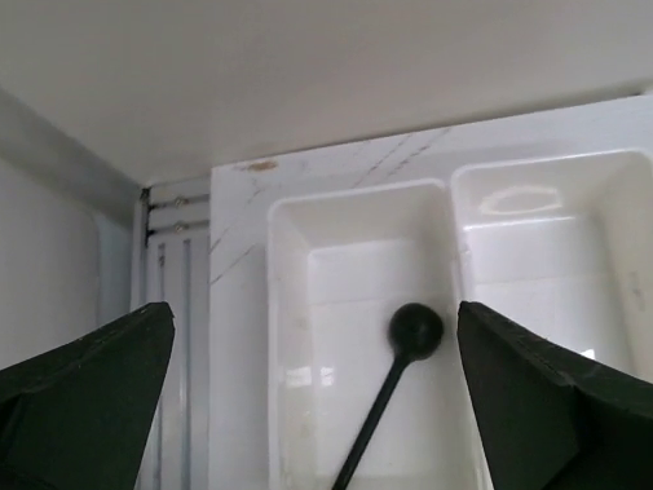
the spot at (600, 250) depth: 42.0 centimeters
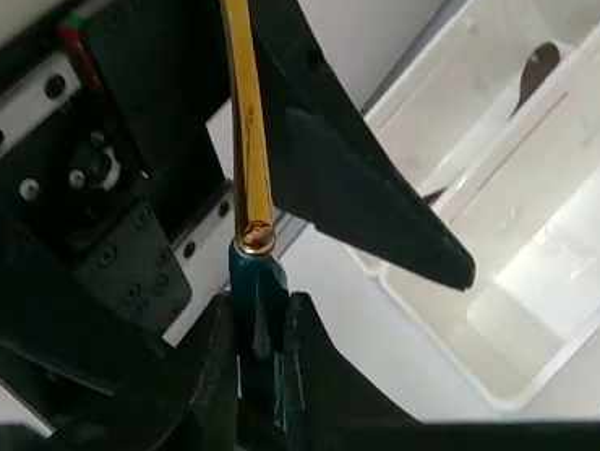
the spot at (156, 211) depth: 19.7 centimeters
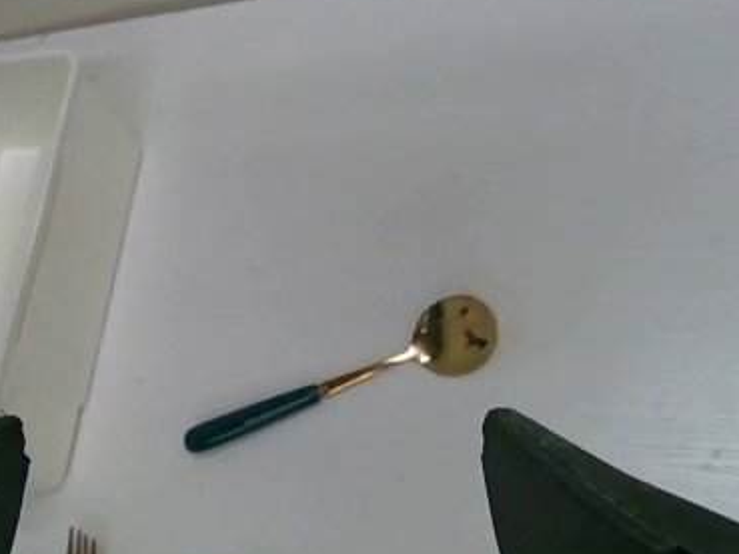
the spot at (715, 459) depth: 36.6 centimeters
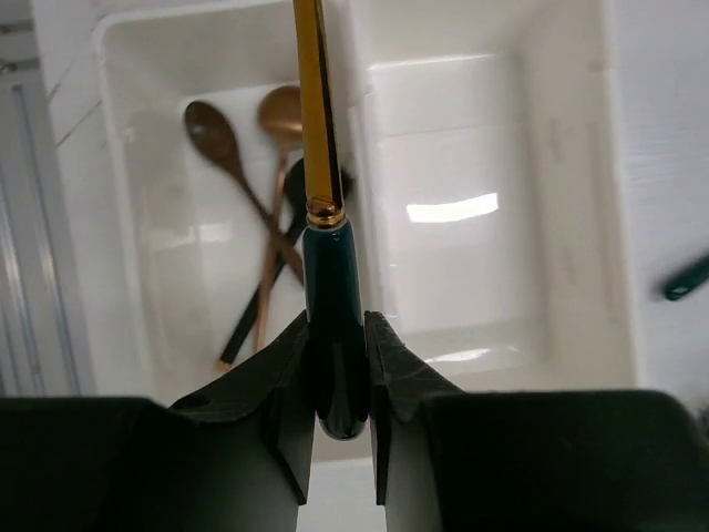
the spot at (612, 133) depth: 23.7 centimeters
